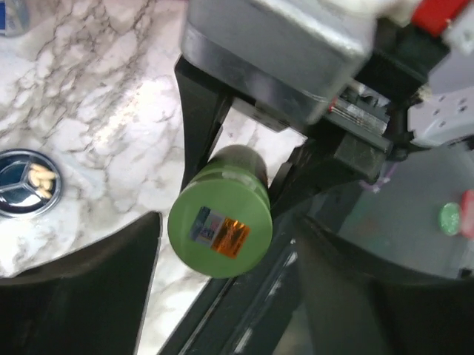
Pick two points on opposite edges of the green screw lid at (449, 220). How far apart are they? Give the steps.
Physical size: about 7.7 cm
Edges: (449, 203), (449, 235)
Apparent size = 235 - 203 = 32 px
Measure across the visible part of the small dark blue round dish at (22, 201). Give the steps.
Physical size: about 7.0 cm
Edges: (31, 150), (31, 216)
Apparent size = 216 - 150 = 66 px
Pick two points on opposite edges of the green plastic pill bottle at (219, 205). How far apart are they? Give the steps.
Physical size: about 4.7 cm
Edges: (190, 181), (268, 248)
Apparent size = sqrt((268 - 190)^2 + (248 - 181)^2) = 103 px
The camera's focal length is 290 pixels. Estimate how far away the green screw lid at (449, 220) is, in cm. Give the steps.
Distance from the camera = focal length * physical size / apparent size = 290 * 7.7 / 32 = 69.8 cm
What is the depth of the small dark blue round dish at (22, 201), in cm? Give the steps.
Distance from the camera = focal length * physical size / apparent size = 290 * 7.0 / 66 = 30.8 cm
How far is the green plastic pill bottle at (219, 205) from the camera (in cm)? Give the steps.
Distance from the camera = focal length * physical size / apparent size = 290 * 4.7 / 103 = 13.2 cm
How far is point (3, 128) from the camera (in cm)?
31.1
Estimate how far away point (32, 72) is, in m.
0.326
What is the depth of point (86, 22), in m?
0.355
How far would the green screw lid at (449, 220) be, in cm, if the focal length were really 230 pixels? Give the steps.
Distance from the camera = focal length * physical size / apparent size = 230 * 7.7 / 32 = 55.3 cm
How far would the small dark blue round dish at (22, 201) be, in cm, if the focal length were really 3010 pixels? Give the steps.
Distance from the camera = focal length * physical size / apparent size = 3010 * 7.0 / 66 = 319.2 cm
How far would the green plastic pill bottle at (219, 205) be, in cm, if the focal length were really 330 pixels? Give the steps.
Distance from the camera = focal length * physical size / apparent size = 330 * 4.7 / 103 = 15.1 cm
